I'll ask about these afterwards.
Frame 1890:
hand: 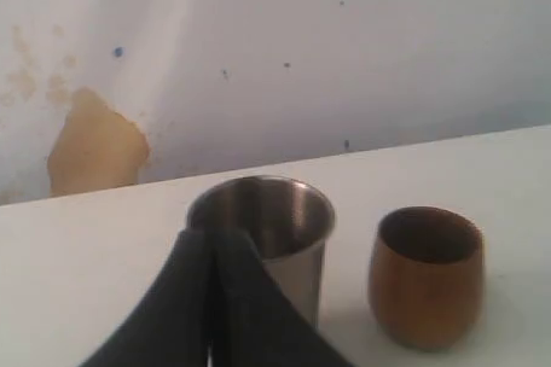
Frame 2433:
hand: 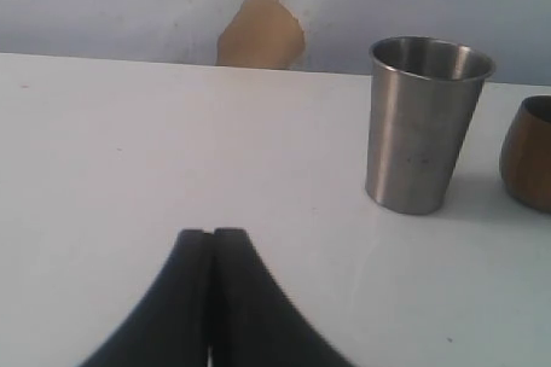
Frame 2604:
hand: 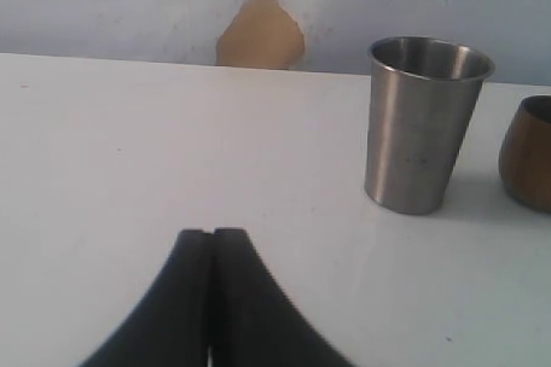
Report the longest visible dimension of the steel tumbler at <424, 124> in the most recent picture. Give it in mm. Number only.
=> 144
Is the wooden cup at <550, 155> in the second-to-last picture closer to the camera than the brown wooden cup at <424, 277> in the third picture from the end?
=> No.
